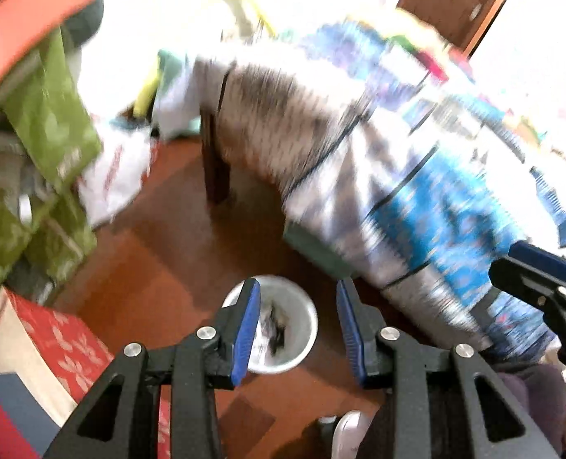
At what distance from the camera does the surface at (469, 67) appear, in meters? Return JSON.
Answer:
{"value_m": 0.684}
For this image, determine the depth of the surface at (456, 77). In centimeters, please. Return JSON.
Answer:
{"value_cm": 57.5}
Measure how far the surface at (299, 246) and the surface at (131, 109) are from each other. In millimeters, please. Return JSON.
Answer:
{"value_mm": 851}
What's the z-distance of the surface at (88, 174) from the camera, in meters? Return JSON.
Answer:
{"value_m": 0.547}
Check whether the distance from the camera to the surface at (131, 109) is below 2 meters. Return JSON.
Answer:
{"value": true}
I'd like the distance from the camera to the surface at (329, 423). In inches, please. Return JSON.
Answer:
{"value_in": 18.9}
